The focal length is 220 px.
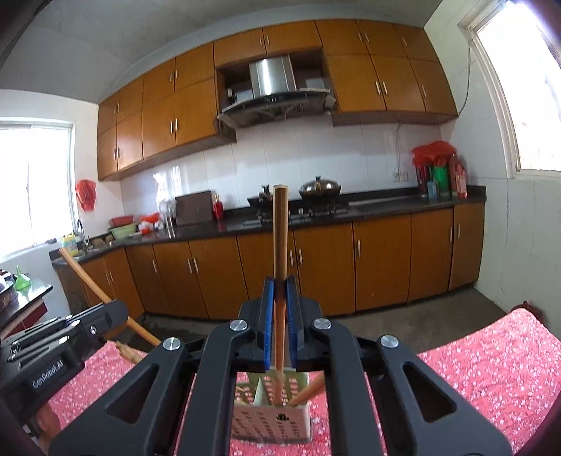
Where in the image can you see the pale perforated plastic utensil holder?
[272, 417]

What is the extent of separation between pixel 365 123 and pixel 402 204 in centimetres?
82.1

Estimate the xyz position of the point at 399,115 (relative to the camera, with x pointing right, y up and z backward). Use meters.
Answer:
(0.963, 0.908, -1.382)

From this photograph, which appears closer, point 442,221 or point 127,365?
point 127,365

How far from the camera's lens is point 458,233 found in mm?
1184

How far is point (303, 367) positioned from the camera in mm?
66

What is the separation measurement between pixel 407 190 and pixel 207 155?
1901 millimetres

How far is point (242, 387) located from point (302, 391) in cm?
13.4

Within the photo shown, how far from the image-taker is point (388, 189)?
5.723 feet

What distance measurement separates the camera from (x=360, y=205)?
1625 mm

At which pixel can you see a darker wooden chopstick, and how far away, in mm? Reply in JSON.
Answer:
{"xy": [281, 245], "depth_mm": 106}

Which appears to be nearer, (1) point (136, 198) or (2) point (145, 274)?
(2) point (145, 274)

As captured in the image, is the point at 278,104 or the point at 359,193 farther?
the point at 359,193

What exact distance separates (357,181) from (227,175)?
1.182m

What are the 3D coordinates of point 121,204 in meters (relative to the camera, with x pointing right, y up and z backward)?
(-1.978, 0.296, -2.153)

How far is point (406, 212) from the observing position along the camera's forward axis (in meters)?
1.233

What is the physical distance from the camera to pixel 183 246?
1.482 meters

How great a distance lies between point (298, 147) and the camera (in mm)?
1801

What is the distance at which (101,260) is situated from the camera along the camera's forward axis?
130.1cm
